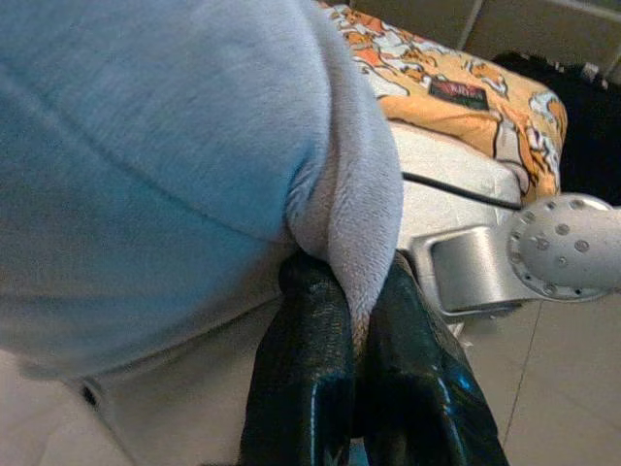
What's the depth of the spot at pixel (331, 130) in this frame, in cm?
7.9 cm

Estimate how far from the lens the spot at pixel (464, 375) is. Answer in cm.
6.3 cm

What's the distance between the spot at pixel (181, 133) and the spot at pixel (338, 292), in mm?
37 mm

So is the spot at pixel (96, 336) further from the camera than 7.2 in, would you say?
no

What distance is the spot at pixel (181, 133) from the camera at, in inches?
2.5 in

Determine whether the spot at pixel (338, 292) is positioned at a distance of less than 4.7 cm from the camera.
no

